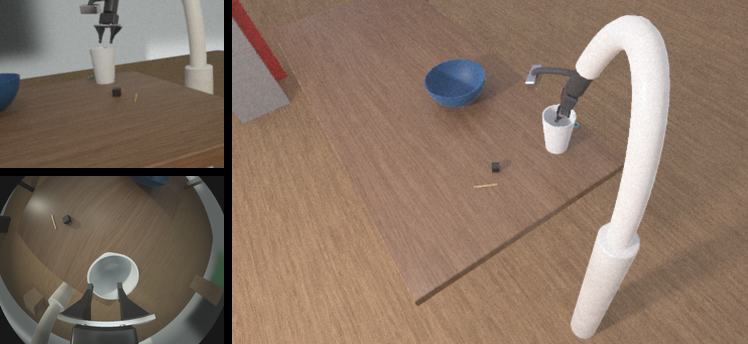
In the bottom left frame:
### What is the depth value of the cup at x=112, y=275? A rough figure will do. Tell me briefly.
Depth: 201 millimeters.

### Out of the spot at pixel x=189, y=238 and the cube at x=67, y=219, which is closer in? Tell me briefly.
I'd say the cube at x=67, y=219.

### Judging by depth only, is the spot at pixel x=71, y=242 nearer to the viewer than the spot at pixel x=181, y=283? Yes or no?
yes

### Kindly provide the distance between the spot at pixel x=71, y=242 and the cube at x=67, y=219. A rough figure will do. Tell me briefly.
About 70 millimeters, straight-line.

